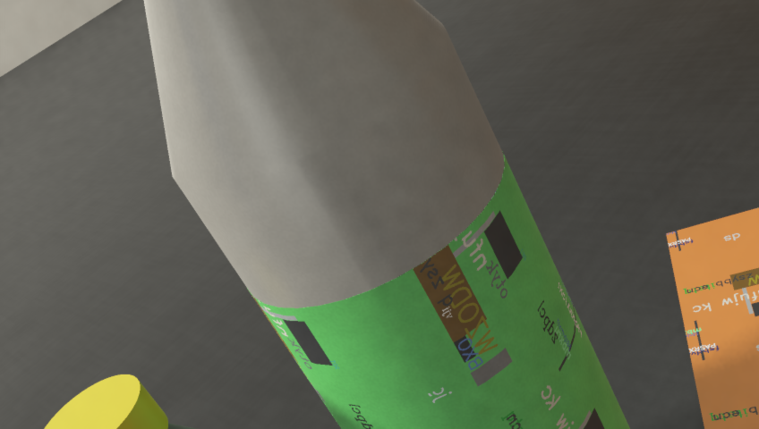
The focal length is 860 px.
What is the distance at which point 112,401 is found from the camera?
0.22 metres

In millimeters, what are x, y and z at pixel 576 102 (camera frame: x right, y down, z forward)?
(132, -75, 577)

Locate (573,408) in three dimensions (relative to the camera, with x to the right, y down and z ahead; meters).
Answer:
(0.051, 0.052, 0.228)

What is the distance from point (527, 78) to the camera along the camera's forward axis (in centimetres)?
64.9

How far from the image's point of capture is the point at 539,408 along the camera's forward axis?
0.721 ft

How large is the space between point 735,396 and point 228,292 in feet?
1.19

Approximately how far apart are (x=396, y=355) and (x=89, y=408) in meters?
0.08

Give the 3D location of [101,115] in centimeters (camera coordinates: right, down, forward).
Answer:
(-40.4, -14.4, 125.2)

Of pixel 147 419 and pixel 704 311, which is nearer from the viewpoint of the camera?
pixel 147 419

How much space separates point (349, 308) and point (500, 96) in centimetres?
46.9

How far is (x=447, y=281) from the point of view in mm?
198

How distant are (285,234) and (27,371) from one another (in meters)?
0.51

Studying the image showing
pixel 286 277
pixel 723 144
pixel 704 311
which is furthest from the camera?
pixel 723 144

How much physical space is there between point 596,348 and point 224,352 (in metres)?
0.24

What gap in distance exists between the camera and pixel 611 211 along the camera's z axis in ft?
1.48

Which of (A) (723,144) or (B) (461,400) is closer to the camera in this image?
(B) (461,400)

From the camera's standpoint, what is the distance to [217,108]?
0.18 m

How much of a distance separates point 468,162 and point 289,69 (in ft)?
0.16

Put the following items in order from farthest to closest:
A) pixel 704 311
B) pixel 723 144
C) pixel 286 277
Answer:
1. pixel 723 144
2. pixel 704 311
3. pixel 286 277

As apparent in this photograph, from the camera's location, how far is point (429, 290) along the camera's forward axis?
197 millimetres

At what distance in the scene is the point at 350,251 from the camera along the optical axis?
0.623 feet

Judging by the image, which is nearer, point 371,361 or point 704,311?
point 371,361

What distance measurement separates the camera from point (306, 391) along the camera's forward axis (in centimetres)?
44.4
